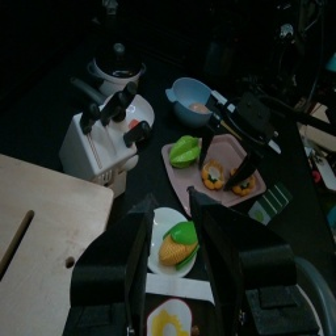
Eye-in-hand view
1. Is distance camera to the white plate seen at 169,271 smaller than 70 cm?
yep
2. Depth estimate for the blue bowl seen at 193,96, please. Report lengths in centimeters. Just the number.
54.7
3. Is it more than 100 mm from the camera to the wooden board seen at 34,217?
yep
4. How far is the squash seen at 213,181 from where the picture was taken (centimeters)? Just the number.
39.9
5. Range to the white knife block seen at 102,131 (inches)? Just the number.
10.5
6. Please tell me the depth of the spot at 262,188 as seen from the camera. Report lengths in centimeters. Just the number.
44.0
